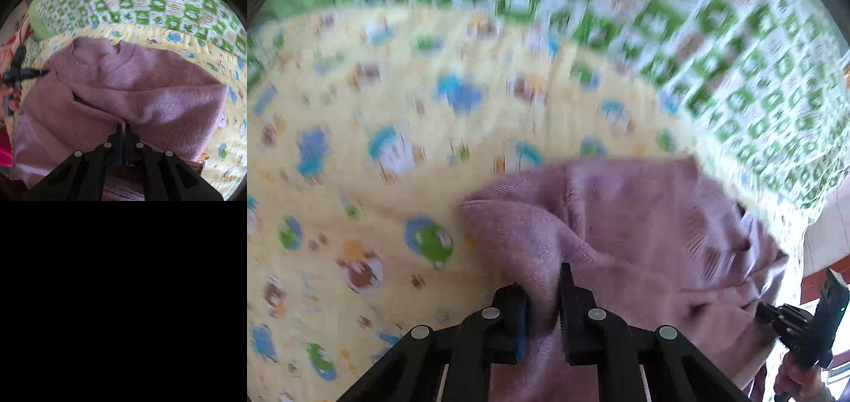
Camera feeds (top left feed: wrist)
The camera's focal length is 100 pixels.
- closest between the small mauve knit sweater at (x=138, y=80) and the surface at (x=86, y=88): small mauve knit sweater at (x=138, y=80)
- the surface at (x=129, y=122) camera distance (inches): 4.6
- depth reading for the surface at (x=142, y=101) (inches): 4.3
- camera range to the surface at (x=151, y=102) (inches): 4.1
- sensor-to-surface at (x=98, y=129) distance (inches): 5.2
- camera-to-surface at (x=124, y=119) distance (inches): 4.7
